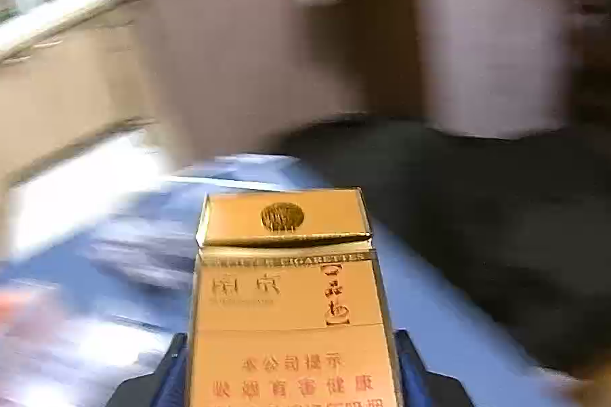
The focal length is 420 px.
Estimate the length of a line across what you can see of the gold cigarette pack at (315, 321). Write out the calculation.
Actual size ≈ 5.4 cm
Opposite edges: (191, 327), (388, 319)
Apparent size = √((388 - 191)² + (327 - 319)²) = 197 px
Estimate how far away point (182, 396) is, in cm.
9.7
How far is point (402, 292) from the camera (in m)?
0.273
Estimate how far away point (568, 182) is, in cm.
84.5
